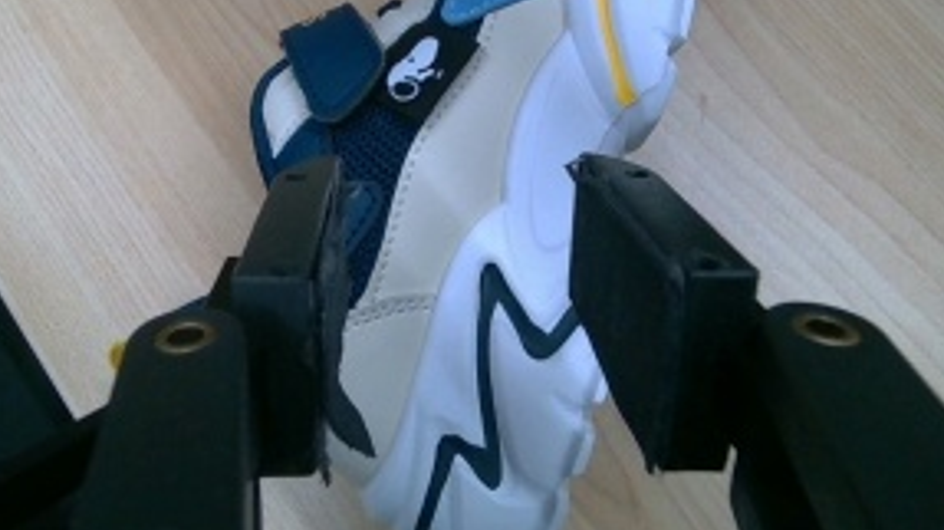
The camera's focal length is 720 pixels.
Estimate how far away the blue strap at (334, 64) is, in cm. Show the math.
Real size ≈ 2.1 cm
Endpoints: (297, 82), (378, 45)
Apparent size = √((378 − 297)² + (82 − 45)²) = 89 px
Depth = focal length × real size ÷ apparent size = 720 × 2.1 ÷ 89 = 17.0 cm
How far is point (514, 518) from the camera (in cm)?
13.8
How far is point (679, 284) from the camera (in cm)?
6.9
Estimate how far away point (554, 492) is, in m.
0.136
